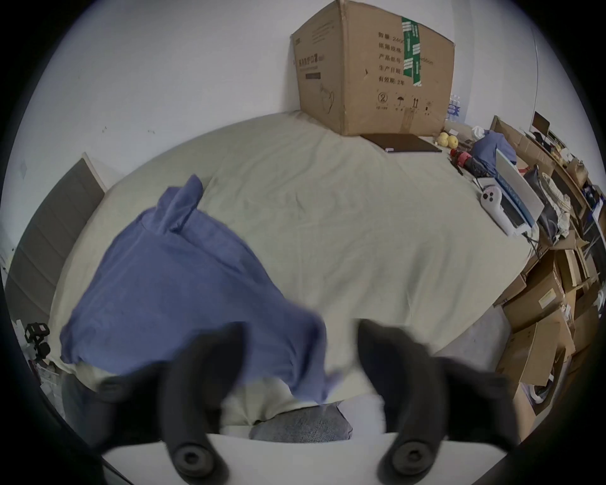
Seen from the camera, of point [280, 275] and point [317, 363] the further one is point [280, 275].
From where the picture was taken, point [199, 212] is about 12.6 inches away.
From the lens, point [273, 394] is about 5.9 inches away.
The estimated depth of point [307, 124] from the camera is 24.9 inches.
Of point [365, 199] and point [252, 116], the camera is closer to point [365, 199].
Between point [317, 363] and point [307, 124], the distance is 30.4 inches.
